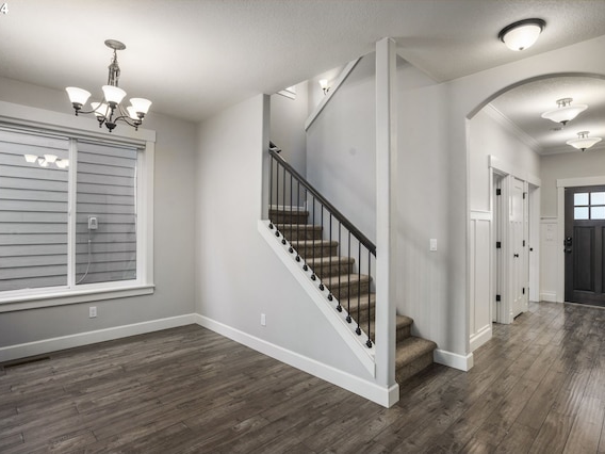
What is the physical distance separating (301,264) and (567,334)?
3.74 m

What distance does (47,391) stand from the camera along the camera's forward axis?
2763mm

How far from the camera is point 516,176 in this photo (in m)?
5.07

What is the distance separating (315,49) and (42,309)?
374 centimetres

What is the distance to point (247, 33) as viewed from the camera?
253 cm

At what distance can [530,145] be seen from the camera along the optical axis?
5815 mm

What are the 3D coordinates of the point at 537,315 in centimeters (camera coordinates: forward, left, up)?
(539, -366, -139)

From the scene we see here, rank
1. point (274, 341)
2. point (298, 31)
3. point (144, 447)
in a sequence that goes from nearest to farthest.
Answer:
point (144, 447) < point (298, 31) < point (274, 341)

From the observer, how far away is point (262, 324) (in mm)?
3694

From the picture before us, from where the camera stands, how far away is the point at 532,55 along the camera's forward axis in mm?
2757

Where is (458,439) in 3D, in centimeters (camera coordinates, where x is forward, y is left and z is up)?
(218, -99, -135)

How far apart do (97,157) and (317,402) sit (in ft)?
12.1

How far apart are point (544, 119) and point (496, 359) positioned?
3.27 m

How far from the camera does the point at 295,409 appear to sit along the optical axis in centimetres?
252

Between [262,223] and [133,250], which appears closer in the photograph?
[262,223]

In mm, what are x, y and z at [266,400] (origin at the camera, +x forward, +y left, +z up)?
(2664, 278, -1343)

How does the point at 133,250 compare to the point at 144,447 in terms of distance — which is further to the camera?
the point at 133,250

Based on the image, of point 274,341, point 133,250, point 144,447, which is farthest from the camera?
point 133,250

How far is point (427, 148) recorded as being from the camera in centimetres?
342

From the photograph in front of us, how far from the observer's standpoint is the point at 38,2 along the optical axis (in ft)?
7.21

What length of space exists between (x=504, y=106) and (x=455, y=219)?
6.38 ft

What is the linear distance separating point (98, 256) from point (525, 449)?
4415mm

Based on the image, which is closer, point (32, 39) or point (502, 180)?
point (32, 39)
